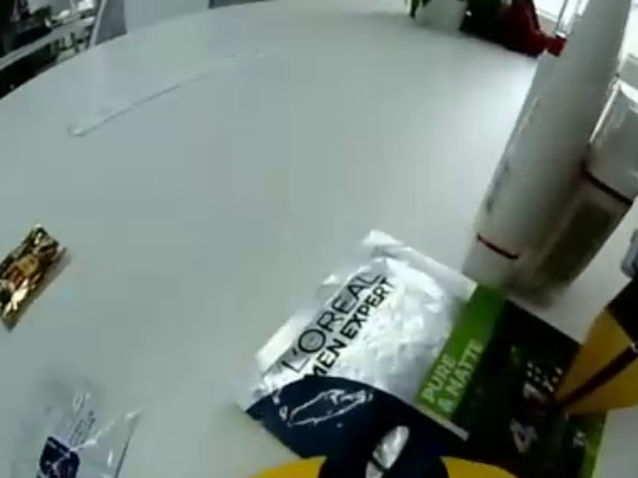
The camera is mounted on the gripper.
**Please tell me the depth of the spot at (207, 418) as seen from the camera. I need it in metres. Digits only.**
0.125

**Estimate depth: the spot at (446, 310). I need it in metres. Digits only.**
0.160

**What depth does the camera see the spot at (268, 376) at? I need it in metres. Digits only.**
0.137

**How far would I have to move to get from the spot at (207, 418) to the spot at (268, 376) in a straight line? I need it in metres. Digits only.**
0.031

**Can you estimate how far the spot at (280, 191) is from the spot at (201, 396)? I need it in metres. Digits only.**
0.135

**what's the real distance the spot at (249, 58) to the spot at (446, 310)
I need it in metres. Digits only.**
0.434

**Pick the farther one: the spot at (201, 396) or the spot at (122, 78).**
spot at (122, 78)

